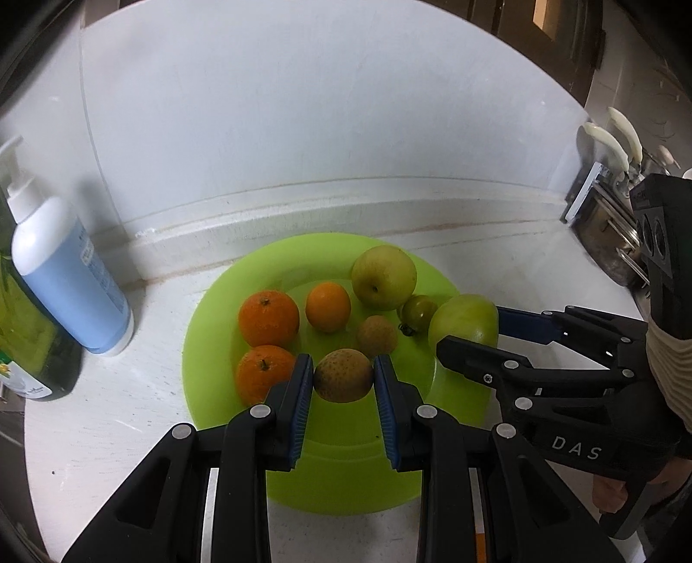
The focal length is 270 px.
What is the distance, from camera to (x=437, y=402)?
0.535 ft

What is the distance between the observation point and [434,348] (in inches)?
6.22

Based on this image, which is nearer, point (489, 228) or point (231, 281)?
point (231, 281)

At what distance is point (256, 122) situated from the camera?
0.162 meters

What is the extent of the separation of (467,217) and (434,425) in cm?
31.1

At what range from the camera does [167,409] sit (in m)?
0.145

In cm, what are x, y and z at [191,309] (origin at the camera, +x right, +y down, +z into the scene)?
(-12.8, 1.3, 19.9)

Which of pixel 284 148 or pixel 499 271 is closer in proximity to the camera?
pixel 284 148

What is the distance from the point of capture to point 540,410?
0.065 m

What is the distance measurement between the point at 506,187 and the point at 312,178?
11.23 inches

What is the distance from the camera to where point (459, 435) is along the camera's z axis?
6.4 centimetres

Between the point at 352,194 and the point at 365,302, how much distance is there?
112 mm

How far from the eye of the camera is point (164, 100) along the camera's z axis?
11.6 cm

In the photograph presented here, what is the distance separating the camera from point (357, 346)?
0.595ft

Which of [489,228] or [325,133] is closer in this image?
[325,133]

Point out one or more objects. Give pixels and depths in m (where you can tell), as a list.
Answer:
- white stone counter (100,415)
- round green plastic plate (207,333): 0.168 m
- blue-and-white pump bottle (65,268)

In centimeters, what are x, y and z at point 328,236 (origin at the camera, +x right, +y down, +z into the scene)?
(-1.3, -5.3, 23.9)

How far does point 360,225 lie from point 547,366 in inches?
9.46
